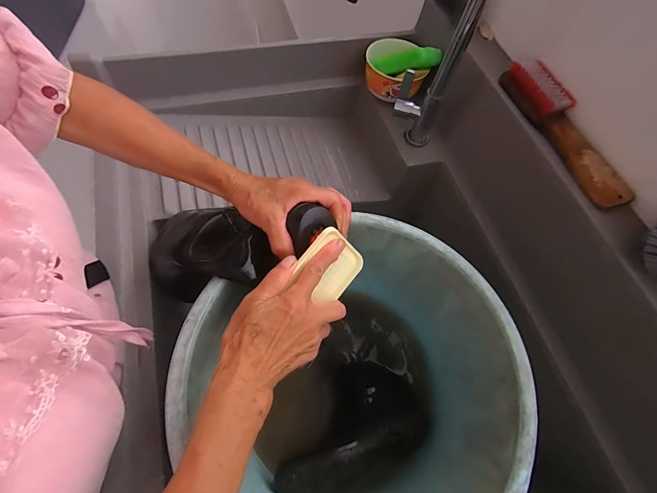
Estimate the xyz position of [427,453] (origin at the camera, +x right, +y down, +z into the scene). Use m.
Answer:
(0.119, 0.250, 0.395)

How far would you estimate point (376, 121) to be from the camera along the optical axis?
598mm

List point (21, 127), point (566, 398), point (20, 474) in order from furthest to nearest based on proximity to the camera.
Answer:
point (566, 398)
point (21, 127)
point (20, 474)

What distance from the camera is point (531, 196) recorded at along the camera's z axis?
1.343ft

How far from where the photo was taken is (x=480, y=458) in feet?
1.057

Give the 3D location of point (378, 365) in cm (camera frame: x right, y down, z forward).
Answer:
(7.3, 17.3, 47.5)

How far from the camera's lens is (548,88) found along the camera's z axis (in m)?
0.410

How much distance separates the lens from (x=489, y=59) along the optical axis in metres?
0.482

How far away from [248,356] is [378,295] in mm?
275

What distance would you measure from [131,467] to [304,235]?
0.950 ft

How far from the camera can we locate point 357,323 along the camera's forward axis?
525 millimetres

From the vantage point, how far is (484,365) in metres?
0.363

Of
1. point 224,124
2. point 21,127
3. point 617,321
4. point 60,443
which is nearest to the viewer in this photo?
point 60,443

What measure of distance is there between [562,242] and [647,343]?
5.28 inches

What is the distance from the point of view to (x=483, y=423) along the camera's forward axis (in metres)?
0.345

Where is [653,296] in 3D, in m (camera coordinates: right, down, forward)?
(0.316, 0.049, 0.318)

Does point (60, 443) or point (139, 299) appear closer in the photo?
point (60, 443)

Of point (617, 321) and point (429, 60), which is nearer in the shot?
point (617, 321)

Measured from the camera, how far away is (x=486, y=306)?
351 mm

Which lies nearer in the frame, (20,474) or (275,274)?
(20,474)

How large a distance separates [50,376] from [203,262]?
161mm

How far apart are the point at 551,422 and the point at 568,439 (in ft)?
0.081

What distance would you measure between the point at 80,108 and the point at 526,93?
1.629 ft
